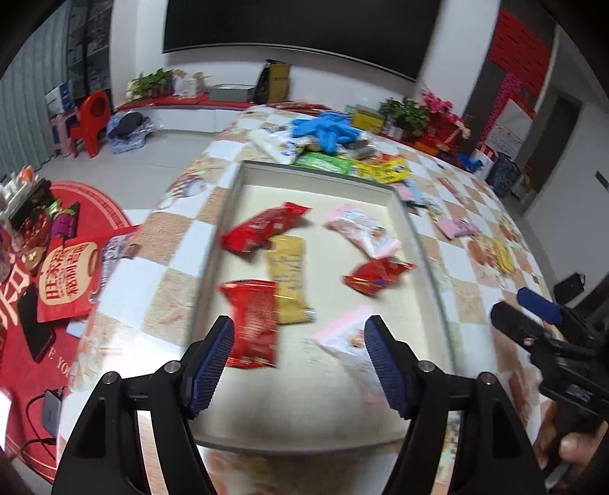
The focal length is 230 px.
i need the depth for the spot at pixel (262, 365)
6.1 inches
Of the two, the spot at pixel (396, 326) and the red packet at (252, 327), which is closest to the camera?
The red packet at (252, 327)
How far are the red packet at (252, 327) and the pink packet at (340, 336) from each other?
2.6 inches
how far away is the spot at pixel (262, 365) from the spot at pixel (221, 321)
3.0 inches
Is the camera more than 4 inches away from the pink packet at (340, 336)? Return a boolean.
True
what's the real distance the spot at pixel (396, 326) to the spot at pixel (453, 236)
8.2 inches
